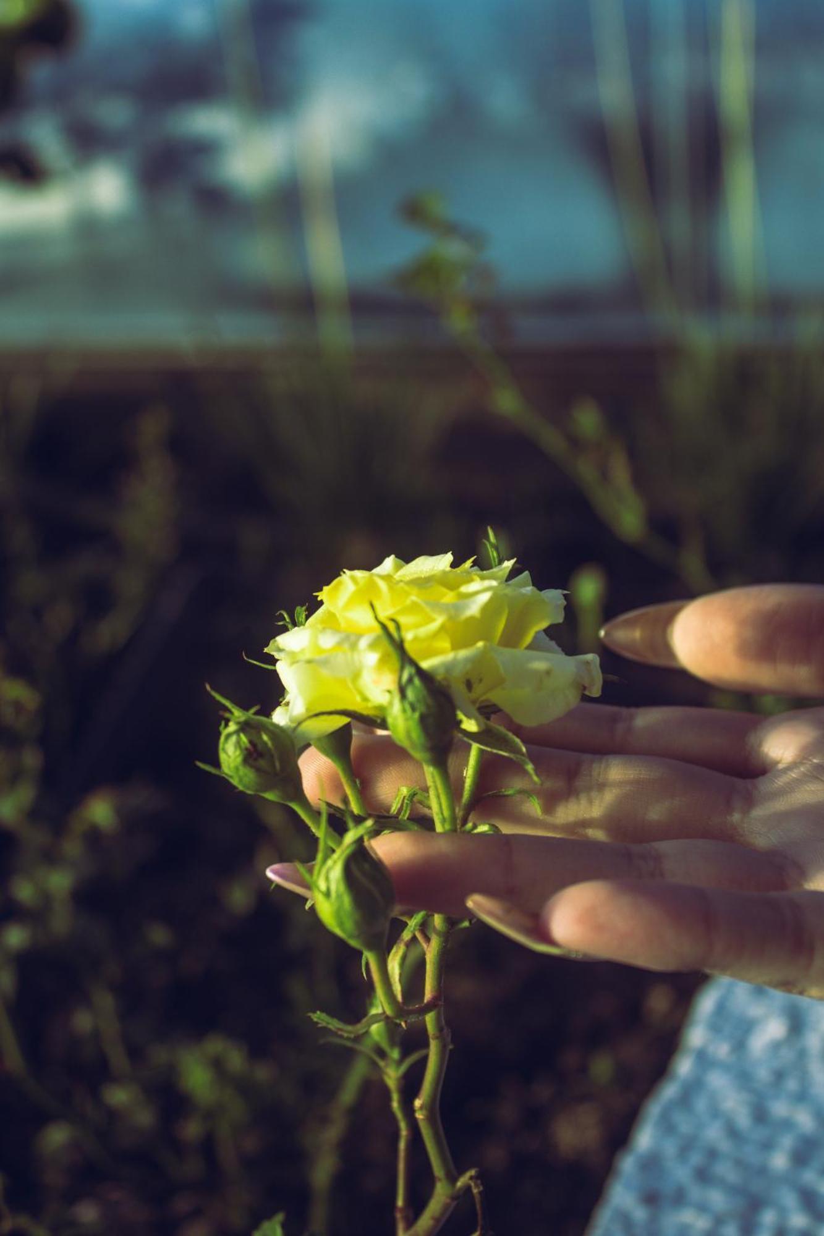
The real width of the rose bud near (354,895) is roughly 1.2 cm.
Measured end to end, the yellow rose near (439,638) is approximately 5.5 cm.
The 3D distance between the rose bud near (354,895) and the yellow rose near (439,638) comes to 4.7 cm.
